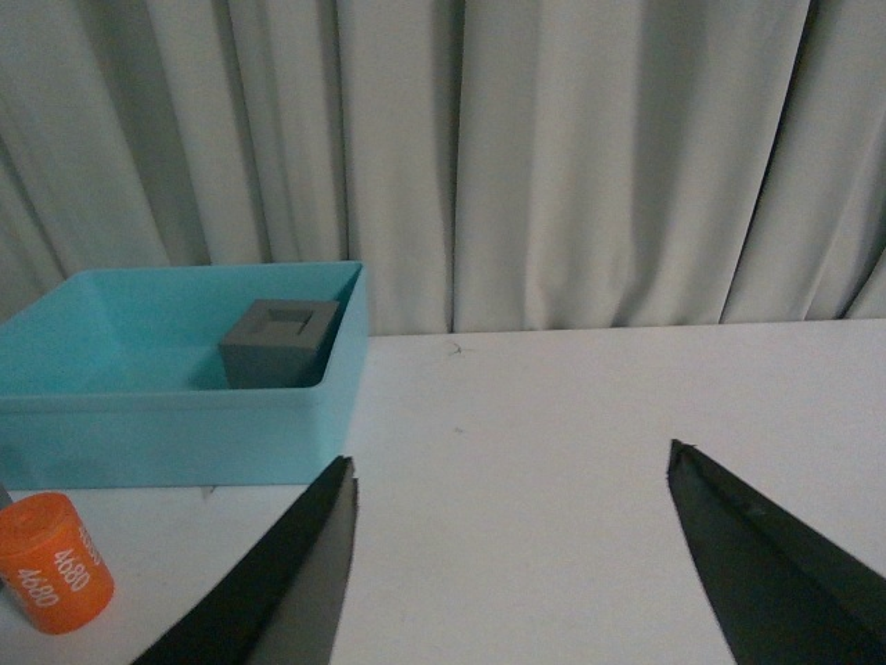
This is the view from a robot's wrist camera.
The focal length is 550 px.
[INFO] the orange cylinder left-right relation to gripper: left
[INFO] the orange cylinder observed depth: 320 millimetres
